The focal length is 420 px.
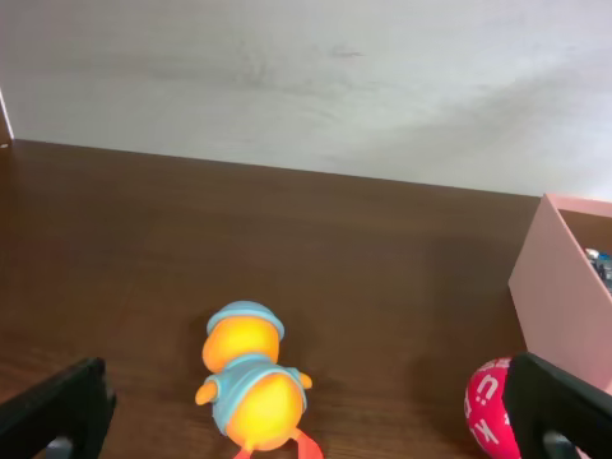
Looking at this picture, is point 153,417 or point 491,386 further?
point 153,417

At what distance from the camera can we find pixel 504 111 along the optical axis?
22.87 inches

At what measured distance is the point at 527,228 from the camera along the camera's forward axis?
0.54 metres

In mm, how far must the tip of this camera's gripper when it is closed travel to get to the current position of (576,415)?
53

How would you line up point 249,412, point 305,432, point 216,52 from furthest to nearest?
point 216,52, point 305,432, point 249,412

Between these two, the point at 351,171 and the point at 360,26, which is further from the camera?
the point at 351,171

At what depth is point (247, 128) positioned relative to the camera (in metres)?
0.66

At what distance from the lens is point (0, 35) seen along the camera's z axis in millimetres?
653

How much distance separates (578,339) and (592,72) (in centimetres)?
43.9

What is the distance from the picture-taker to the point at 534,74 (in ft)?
1.81

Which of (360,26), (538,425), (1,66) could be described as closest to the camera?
(538,425)

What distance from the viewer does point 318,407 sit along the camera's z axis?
0.954ft

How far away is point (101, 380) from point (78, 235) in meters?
0.43

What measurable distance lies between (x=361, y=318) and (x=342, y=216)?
194 millimetres

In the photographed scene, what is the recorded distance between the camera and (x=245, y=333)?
0.29 m

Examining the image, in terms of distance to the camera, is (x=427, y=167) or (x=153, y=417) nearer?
(x=153, y=417)

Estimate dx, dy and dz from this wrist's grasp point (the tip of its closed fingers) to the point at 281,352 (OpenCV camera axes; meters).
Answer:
(-0.021, 0.065, 0.238)

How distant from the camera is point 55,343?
0.33 m

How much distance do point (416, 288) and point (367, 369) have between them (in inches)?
4.76

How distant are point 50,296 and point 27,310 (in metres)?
0.02

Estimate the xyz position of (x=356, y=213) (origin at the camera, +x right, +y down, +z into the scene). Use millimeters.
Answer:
(67, -21, 549)

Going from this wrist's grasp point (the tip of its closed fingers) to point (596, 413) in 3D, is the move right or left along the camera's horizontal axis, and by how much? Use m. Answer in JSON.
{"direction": "right", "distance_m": 0.046}

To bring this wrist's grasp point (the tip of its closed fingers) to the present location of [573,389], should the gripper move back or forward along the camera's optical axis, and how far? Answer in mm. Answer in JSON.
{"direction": "back", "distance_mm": 23}

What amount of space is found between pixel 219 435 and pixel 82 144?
62.6 centimetres

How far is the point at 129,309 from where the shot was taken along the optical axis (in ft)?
1.21

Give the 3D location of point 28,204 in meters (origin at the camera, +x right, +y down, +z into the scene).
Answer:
(-0.352, -0.032, 0.527)

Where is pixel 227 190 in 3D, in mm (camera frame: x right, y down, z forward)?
(-111, -55, 593)
